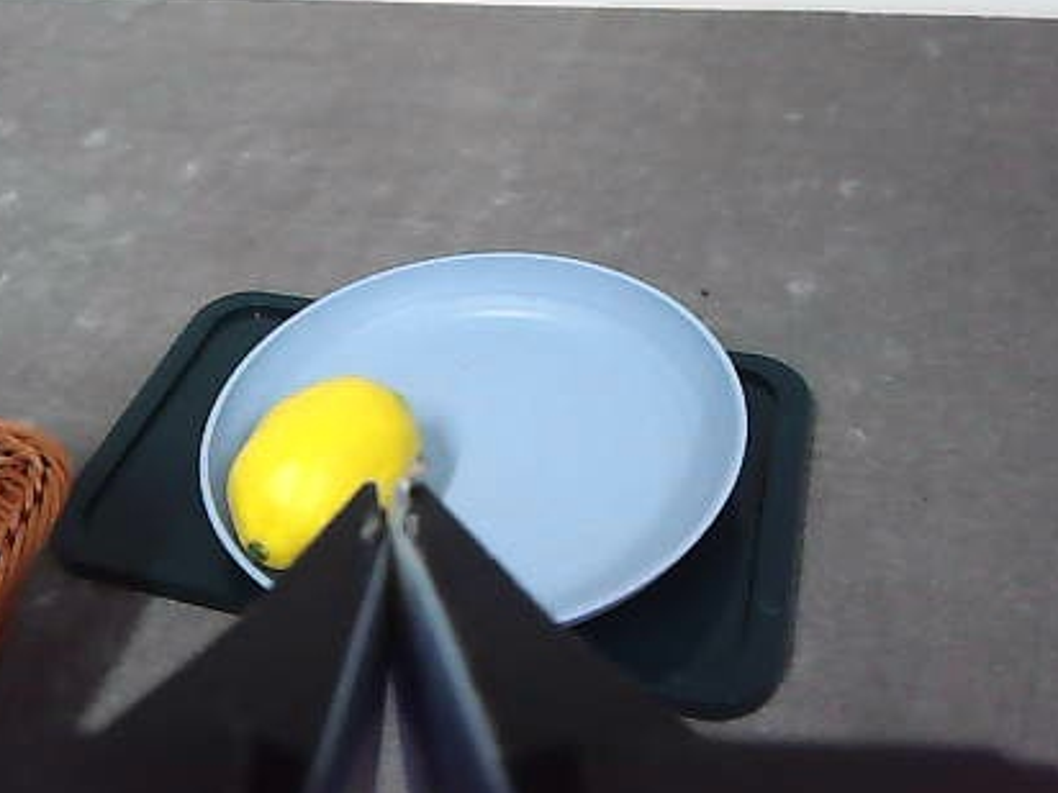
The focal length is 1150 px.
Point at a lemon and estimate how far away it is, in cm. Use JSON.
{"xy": [340, 434], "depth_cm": 38.9}
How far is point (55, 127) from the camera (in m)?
0.720
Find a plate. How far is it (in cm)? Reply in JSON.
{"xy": [573, 401], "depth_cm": 45.0}
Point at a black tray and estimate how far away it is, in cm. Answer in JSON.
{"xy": [707, 632], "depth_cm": 37.4}
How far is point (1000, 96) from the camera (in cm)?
61.4
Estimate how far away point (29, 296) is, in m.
0.579
